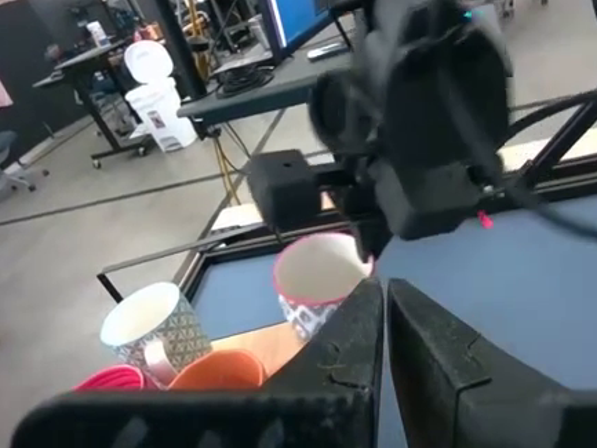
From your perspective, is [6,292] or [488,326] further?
[6,292]

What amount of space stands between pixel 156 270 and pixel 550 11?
409.2cm

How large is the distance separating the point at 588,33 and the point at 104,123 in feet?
14.02

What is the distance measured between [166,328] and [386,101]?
1.077ft

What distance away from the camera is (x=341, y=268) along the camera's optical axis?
1.205 ft

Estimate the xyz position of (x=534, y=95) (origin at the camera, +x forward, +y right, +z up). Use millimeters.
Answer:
(2740, 1530, 833)

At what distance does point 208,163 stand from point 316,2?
9.224 feet

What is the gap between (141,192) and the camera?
361.4 cm

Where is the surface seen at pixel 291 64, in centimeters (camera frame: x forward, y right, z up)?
(111.0, -1.5, 39.7)

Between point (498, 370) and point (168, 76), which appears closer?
point (498, 370)

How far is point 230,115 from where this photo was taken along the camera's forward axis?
108.1 centimetres

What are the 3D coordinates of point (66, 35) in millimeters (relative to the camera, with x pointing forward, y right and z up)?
(4184, -2068, 1699)

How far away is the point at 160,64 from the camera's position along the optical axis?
155.24 inches

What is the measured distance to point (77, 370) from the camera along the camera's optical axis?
6.861ft

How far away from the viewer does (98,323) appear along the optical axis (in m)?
2.34

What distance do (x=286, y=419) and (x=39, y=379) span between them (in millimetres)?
2501

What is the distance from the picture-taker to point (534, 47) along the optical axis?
3.35 metres

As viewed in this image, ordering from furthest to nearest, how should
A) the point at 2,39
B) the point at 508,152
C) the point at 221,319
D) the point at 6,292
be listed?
1. the point at 2,39
2. the point at 6,292
3. the point at 508,152
4. the point at 221,319

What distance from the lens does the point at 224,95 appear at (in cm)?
109.7

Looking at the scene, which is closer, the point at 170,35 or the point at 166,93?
the point at 170,35

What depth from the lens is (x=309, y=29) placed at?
0.92 m

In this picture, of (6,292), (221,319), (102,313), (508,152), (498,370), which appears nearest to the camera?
(498,370)

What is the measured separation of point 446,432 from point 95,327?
99.33 inches
